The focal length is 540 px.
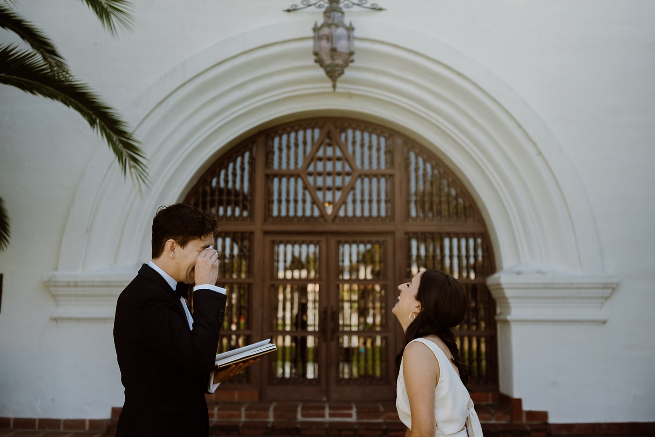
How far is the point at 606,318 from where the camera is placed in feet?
17.1

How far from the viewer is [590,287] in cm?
518

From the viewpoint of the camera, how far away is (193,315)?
211 cm

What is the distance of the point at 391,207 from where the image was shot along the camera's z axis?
598 centimetres

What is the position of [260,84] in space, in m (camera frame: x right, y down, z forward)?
(-0.71, -1.42, 5.72)

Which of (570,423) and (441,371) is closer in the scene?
(441,371)

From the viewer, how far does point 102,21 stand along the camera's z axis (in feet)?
14.1

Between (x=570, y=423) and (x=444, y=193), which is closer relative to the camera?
(x=570, y=423)

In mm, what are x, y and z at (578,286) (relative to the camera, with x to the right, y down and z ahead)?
(2414, 654, 5172)

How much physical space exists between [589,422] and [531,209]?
6.92 feet

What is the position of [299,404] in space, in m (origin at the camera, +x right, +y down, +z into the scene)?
(-0.29, 1.94, 5.61)

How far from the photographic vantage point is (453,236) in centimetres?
596

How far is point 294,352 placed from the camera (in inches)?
229

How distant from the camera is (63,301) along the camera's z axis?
17.3 ft

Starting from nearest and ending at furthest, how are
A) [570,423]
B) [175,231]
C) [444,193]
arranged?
[175,231] → [570,423] → [444,193]

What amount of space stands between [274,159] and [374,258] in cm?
157

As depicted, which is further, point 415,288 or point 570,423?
point 570,423

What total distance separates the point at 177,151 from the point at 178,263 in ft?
12.3

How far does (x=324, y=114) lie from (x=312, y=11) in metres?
1.09

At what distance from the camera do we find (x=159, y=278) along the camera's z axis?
2113 mm

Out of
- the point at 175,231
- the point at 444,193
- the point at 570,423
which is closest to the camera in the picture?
the point at 175,231

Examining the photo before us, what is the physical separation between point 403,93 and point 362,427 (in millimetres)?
3389

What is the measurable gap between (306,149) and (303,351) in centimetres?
223
